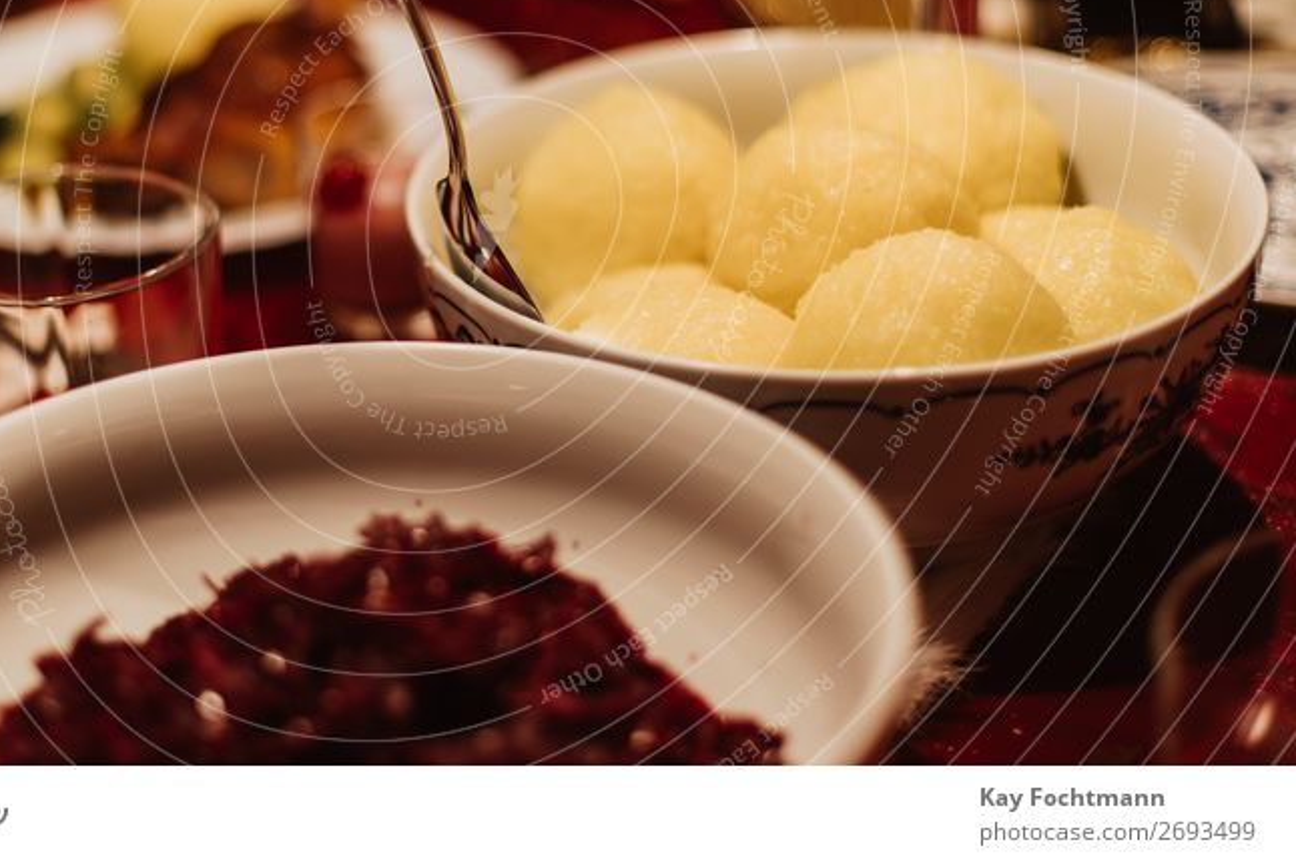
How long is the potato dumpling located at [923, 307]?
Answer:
approx. 5.6 centimetres
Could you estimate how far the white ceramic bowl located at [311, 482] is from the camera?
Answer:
approx. 48.8 centimetres
